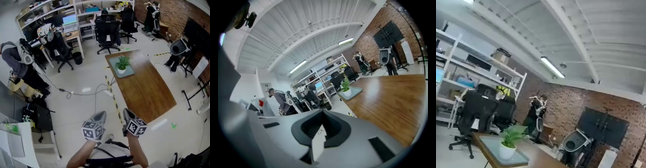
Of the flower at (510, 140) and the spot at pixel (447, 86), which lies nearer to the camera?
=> The flower at (510, 140)
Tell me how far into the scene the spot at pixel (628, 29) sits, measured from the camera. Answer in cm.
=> 178 centimetres
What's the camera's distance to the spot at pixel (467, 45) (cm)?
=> 234 centimetres
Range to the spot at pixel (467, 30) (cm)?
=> 315 centimetres
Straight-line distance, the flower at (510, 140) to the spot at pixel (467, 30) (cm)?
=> 379 centimetres
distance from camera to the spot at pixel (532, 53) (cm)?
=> 391 centimetres
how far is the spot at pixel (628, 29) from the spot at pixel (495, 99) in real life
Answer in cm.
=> 244 centimetres
